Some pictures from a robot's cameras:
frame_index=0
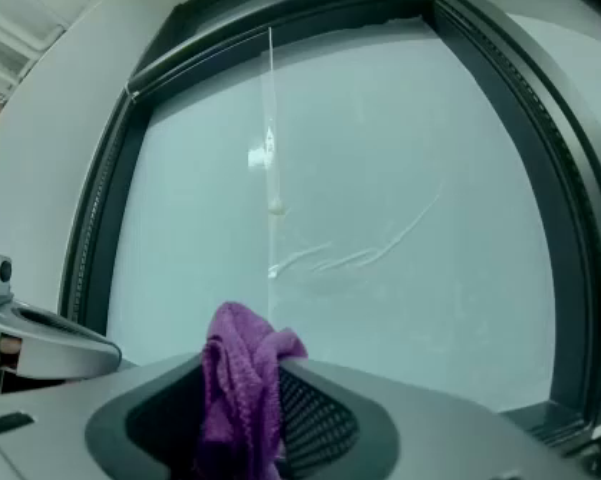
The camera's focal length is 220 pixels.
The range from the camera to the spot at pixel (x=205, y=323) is 29.5 centimetres.
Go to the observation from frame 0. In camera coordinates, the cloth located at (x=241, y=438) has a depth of 7.3 centimetres.
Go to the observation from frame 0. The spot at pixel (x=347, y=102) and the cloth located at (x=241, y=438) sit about 43.6 centimetres from each other.
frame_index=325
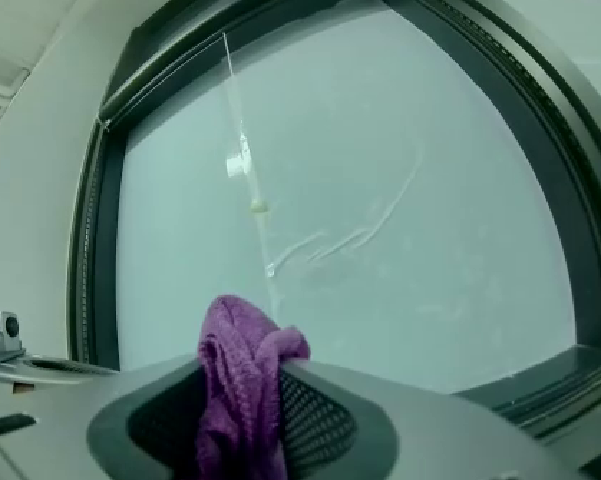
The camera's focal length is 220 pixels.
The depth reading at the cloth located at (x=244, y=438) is 7.1 centimetres.
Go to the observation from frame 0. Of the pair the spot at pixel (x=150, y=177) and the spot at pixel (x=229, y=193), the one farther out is the spot at pixel (x=150, y=177).
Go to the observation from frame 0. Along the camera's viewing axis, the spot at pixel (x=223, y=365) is 8.3 centimetres out.
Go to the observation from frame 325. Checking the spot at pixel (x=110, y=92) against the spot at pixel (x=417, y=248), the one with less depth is the spot at pixel (x=417, y=248).
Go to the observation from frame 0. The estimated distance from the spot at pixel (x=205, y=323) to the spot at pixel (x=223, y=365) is 24.8 centimetres.
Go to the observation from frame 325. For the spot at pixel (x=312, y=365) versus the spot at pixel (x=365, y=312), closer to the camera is the spot at pixel (x=312, y=365).
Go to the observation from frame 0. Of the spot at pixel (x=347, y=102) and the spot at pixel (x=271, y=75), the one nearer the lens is the spot at pixel (x=347, y=102).
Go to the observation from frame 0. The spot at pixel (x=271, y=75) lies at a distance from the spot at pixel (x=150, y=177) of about 36.9 centimetres.
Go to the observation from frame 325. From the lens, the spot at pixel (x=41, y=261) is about 26.7 centimetres away.
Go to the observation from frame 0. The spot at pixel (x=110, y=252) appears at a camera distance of 37.6 centimetres.
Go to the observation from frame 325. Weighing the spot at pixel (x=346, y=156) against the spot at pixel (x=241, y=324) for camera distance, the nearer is the spot at pixel (x=241, y=324).
